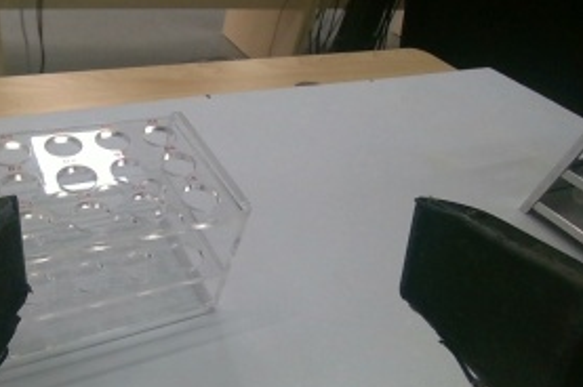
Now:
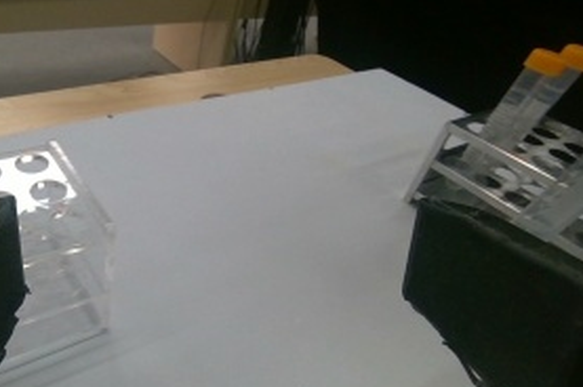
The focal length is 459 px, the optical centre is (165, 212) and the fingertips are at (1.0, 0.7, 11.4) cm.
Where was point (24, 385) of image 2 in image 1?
[128, 357]
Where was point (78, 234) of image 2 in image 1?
[212, 210]
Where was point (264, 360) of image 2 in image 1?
[374, 359]
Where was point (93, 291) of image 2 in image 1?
[208, 269]
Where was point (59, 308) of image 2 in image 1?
[176, 282]
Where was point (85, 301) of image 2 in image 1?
[199, 279]
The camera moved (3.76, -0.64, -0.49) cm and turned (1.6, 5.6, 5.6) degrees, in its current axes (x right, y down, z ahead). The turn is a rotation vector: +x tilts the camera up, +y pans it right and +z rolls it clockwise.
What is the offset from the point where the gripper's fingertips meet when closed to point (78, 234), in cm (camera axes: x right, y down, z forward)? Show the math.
Same point in image 1: (212, 210)
Lens distortion: small
With the camera's turn undone = (212, 210) rotated by (-1.6, -5.6, -5.6) degrees = (167, 220)
Disparity in x = 167 - 78 = 89 px
Pixels from centre = 167 - 165 = 2 px
Depth = (focal length · move right - pixels from centre · move ahead) / disparity = (459 · 3.76 - 2 · (-0.49)) / 89 = (1725.84 - (-0.98)) / 89 = 1726.82 / 89 = 19.4 cm
Right of the camera = (x - centre x) · depth / focal length = (78 - 165) · 19.4 / 459 = -3.7 cm
Down from the camera = (y - centre y) · depth / focal length = (234 - 212) · 19.4 / 459 = 0.9 cm
From the fingertips = (right, down, depth) - fingertips = (-3.7, 0.9, 19.4) - (1.0, 0.7, 11.4) = (-4.7, 0.2, 8.0) cm
Would the fingertips close on that exact spot? no
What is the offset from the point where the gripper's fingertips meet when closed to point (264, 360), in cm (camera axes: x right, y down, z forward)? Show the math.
Same point in image 1: (374, 359)
Lens distortion: small
With the camera's turn undone = (374, 359) rotated by (-1.6, -5.6, -5.6) degrees = (337, 349)
Disparity in x = 337 - 264 = 73 px
Pixels from centre = 337 - 165 = 172 px
Depth = (focal length · move right - pixels from centre · move ahead) / disparity = (459 · 3.76 - 172 · (-0.49)) / 73 = (1725.84 - (-84.28)) / 73 = 1810.12 / 73 = 24.8 cm
Right of the camera = (x - centre x) · depth / focal length = (264 - 165) · 24.8 / 459 = 5.3 cm
Down from the camera = (y - centre y) · depth / focal length = (360 - 212) · 24.8 / 459 = 8.0 cm
From the fingertips = (right, down, depth) - fingertips = (5.3, 8.0, 24.8) - (1.0, 0.7, 11.4) = (4.3, 7.3, 13.4) cm
Would the fingertips close on that exact spot? no
